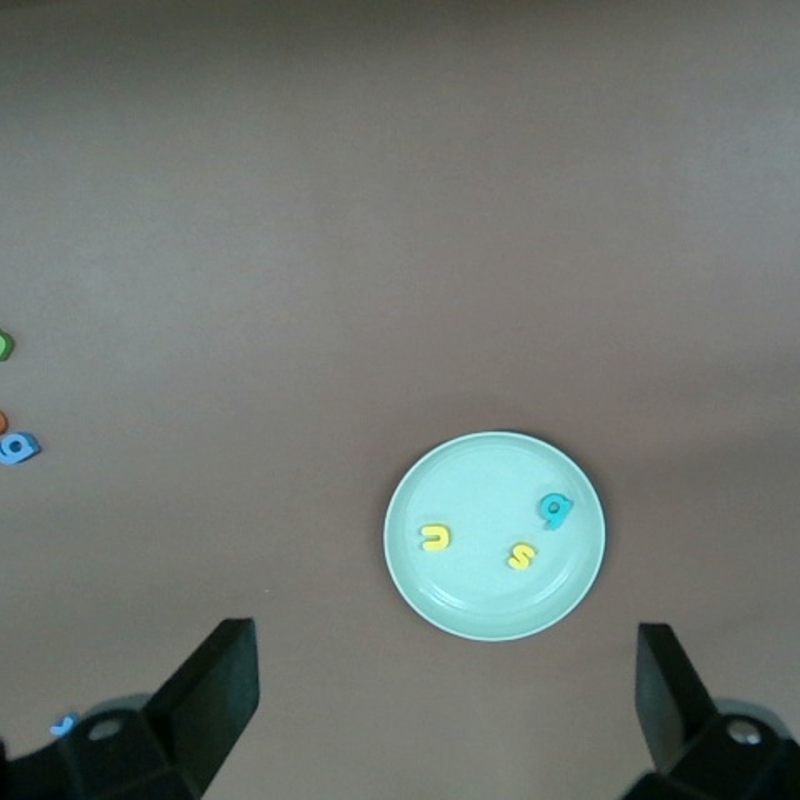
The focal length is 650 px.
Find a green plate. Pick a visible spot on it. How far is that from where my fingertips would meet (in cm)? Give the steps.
Where the fingertips would meet: at (453, 637), depth ≈ 16.4 cm
Green plate: at (475, 585), depth ≈ 60.5 cm
Forward = object depth - fingertip depth = 60.5 - 16.4 = 44.1 cm
Right of the fingertips ≈ -0.8 cm
Down from the fingertips ≈ 11.2 cm
Distance = √(forward² + right² + down²) = √(44.1² + (-0.8)² + 11.2²) = 45.5 cm
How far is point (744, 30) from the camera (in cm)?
53.3
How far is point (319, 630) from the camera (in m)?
0.613
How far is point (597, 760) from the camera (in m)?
0.646
